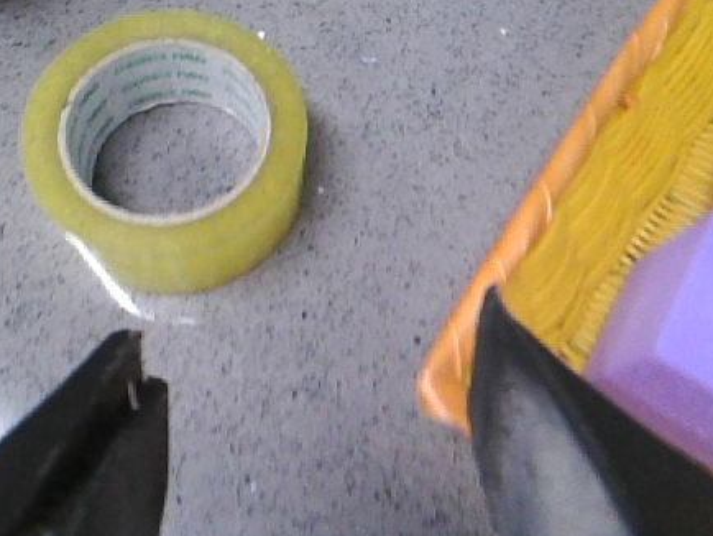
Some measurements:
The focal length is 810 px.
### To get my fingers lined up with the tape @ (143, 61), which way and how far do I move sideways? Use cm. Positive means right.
-6.9

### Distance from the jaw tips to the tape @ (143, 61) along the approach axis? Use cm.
23.4

